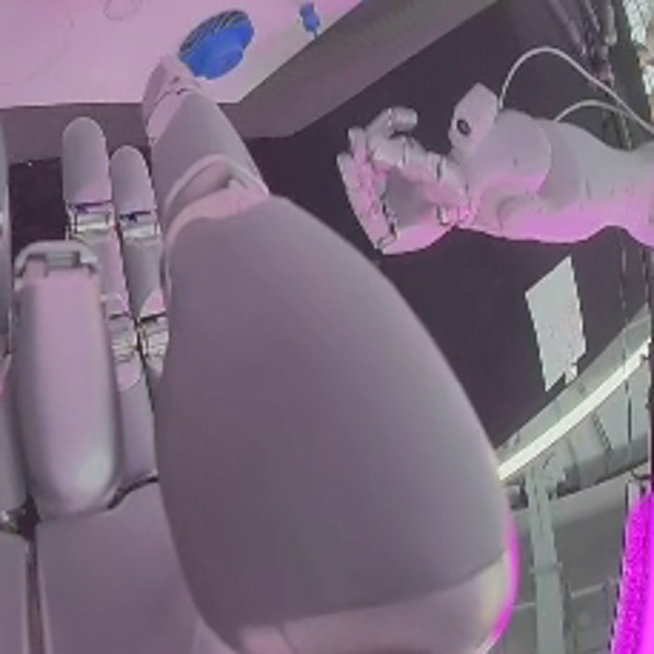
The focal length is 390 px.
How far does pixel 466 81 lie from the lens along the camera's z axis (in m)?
0.710

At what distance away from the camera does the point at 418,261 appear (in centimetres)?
107.0

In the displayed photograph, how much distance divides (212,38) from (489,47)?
68.0 centimetres

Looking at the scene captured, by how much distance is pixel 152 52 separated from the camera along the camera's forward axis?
8.54 inches

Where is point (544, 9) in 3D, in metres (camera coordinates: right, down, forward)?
(0.482, -0.485, 0.633)

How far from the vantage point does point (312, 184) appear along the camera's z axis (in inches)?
38.75

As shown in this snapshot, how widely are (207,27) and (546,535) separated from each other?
10.832 ft

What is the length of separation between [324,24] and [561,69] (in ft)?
2.053

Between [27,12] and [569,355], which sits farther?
[569,355]

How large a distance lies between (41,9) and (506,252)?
1.197 m

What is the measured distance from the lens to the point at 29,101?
0.571ft

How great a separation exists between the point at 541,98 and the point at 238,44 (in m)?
0.717

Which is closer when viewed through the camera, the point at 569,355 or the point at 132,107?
the point at 132,107

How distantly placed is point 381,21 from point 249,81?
19.0 cm

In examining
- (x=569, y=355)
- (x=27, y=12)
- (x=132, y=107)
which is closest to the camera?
(x=27, y=12)

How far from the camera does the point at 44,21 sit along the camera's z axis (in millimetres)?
128

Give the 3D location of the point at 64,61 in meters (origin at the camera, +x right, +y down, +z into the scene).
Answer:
(-0.150, -0.123, 0.165)

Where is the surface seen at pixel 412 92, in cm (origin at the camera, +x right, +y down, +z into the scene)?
(19.3, -37.9, 74.1)

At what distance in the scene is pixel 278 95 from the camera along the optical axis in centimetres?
48.3

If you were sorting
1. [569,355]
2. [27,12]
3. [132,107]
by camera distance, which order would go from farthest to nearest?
1. [569,355]
2. [132,107]
3. [27,12]

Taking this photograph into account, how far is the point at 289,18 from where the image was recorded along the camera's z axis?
0.936 ft

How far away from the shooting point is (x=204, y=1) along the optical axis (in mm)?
197
